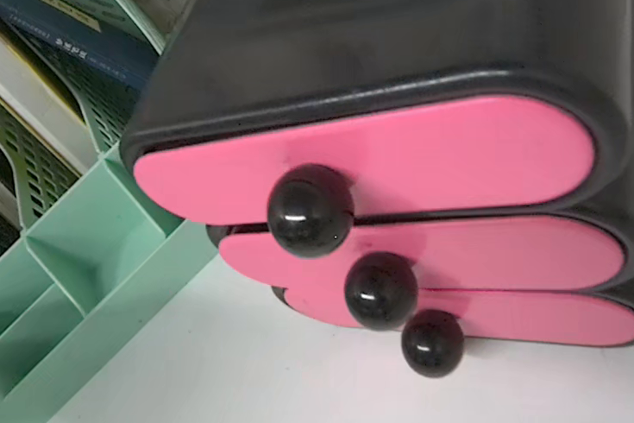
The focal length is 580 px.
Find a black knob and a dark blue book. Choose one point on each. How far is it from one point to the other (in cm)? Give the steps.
Black knob: pixel (310, 203), depth ≈ 19.5 cm
Dark blue book: pixel (34, 12), depth ≈ 49.4 cm
Offset across the image ≈ 27.2 cm
Depth offset = 49.4 − 19.5 = 29.9 cm
Distance = √(offset across the image² + depth offset²) = √(27.2² + 29.9²) = 40.4 cm
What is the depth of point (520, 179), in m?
0.178
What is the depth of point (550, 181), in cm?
17.5
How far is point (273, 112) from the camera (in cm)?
19.4
